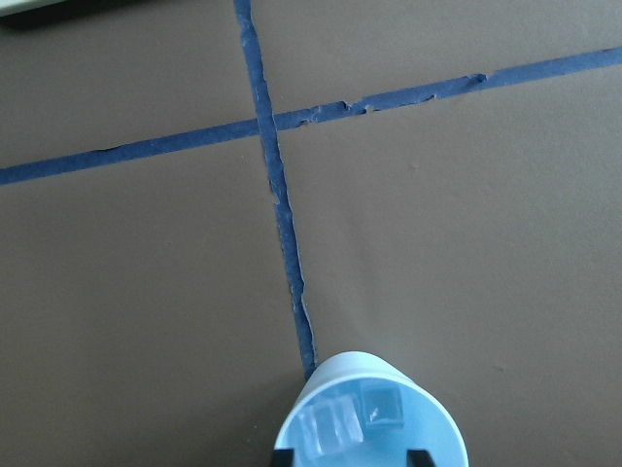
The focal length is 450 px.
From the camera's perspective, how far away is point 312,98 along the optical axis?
26.3 centimetres

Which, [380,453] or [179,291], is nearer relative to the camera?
[380,453]

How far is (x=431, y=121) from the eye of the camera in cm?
26.1

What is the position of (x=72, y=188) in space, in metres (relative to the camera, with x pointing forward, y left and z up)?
(0.266, 0.142, 0.026)

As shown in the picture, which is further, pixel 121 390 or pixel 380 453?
pixel 121 390

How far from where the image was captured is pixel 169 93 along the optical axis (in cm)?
26.5

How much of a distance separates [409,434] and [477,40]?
224mm

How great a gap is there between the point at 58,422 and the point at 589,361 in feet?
1.02

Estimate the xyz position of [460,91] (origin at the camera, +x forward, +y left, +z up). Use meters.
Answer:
(0.261, -0.086, 0.081)

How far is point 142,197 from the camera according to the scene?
10.42 inches

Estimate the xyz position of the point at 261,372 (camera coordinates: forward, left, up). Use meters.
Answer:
(0.261, 0.029, -0.081)

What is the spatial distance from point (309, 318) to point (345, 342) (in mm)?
25

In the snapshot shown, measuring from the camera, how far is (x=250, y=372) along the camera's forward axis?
0.26m

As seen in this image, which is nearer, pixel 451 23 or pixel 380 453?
pixel 380 453

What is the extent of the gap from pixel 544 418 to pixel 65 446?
0.28m

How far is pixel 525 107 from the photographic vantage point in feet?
0.85

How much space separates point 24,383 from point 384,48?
29.0 centimetres

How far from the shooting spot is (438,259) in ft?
0.85

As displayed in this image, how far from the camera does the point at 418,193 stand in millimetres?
261

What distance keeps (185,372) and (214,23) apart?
8.09 inches

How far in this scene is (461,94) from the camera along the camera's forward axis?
10.28 inches
